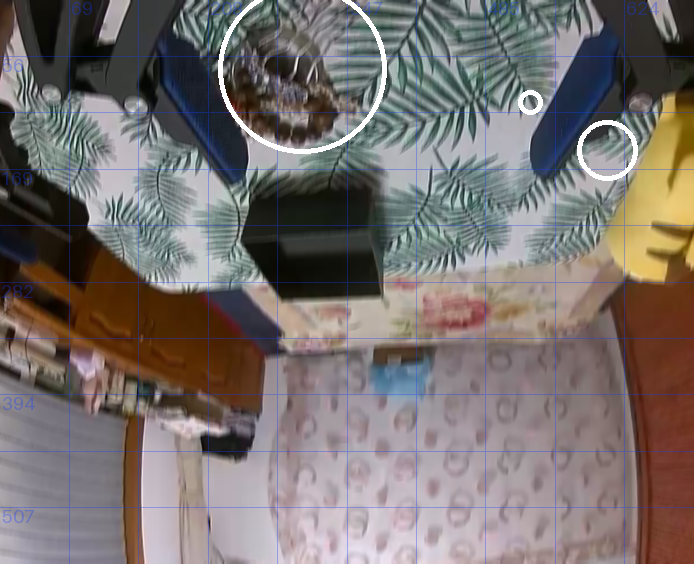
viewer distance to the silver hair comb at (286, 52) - 21.5 cm
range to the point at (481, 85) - 22.6 cm
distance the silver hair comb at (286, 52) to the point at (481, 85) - 14.9 cm
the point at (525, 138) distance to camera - 26.4 cm
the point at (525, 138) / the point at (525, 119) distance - 2.2 cm
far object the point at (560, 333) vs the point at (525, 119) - the point at (560, 333)
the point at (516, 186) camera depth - 31.6 cm
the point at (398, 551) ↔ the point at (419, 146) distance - 223.7 cm
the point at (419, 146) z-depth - 28.9 cm
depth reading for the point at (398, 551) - 166.2 cm
